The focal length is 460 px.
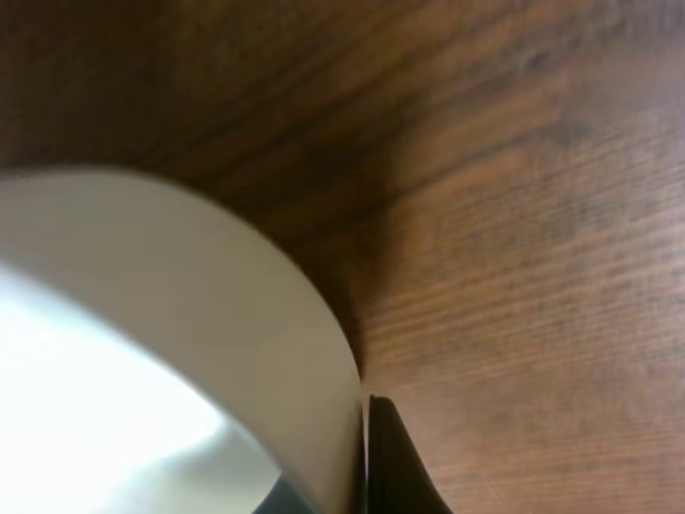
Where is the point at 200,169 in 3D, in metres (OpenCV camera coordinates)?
(-0.028, -0.017, 0.091)

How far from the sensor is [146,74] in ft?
0.276

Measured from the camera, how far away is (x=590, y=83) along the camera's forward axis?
66mm

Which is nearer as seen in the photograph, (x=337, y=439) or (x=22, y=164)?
(x=337, y=439)

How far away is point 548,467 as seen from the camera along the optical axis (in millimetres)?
106

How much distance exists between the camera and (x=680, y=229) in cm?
7.3

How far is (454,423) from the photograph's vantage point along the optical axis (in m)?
0.107

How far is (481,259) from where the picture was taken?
0.278ft

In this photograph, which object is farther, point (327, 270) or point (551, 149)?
point (327, 270)

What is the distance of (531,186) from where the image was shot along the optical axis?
0.076m

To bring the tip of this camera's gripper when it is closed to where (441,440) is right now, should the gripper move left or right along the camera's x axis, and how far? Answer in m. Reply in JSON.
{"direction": "right", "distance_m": 0.023}

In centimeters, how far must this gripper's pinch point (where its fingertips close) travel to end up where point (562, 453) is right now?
5.0

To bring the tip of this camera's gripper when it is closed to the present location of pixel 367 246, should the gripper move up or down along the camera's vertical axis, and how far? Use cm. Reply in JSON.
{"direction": "up", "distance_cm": 3.7}

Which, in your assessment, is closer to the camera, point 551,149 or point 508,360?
point 551,149

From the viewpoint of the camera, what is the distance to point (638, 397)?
0.090m

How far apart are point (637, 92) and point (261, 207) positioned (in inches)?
2.57

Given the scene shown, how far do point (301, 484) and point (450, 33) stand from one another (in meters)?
0.067

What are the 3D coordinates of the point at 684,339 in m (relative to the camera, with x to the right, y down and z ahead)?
(0.061, 0.015, 0.082)

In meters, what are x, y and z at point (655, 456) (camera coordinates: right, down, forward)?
(0.066, 0.042, 0.096)

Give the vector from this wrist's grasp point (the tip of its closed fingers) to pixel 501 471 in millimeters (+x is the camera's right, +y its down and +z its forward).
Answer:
(38, 17, 16)

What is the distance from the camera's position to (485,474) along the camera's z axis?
0.113m

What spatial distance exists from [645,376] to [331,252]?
65 mm

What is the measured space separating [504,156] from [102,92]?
0.075 m
